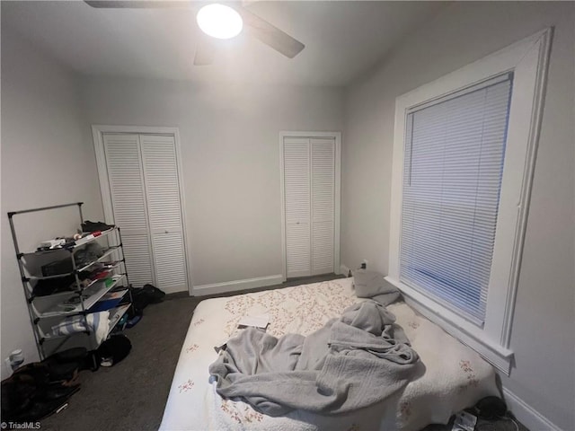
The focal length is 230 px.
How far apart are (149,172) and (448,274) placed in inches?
125

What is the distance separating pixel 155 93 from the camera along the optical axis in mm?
2635

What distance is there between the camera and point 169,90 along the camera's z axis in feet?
8.71

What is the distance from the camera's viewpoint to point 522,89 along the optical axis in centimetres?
122

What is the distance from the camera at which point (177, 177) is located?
2830 mm

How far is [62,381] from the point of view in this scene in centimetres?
168

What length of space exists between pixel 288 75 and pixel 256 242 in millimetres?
2081

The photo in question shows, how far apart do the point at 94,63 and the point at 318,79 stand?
230 centimetres

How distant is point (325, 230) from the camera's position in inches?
133

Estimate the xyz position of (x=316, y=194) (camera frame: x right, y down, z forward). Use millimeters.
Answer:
(412, -298, 3270)

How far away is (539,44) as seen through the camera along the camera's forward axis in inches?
44.9

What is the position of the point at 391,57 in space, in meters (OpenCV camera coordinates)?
(0.96, -1.47, 2.15)

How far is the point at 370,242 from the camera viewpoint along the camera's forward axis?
268cm

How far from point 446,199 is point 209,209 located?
2500 millimetres

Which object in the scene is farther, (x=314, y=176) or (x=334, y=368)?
(x=314, y=176)

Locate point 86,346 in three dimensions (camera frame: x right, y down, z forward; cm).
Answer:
(-180, 117, 208)

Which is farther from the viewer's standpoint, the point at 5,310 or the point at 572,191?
the point at 5,310

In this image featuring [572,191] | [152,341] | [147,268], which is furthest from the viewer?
[147,268]

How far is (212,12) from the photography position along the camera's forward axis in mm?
1219

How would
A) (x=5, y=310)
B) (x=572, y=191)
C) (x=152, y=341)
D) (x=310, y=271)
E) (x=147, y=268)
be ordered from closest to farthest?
(x=572, y=191) → (x=5, y=310) → (x=152, y=341) → (x=147, y=268) → (x=310, y=271)

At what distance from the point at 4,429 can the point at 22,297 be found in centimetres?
78

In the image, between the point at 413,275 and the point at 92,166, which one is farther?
the point at 92,166

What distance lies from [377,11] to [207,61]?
4.17ft
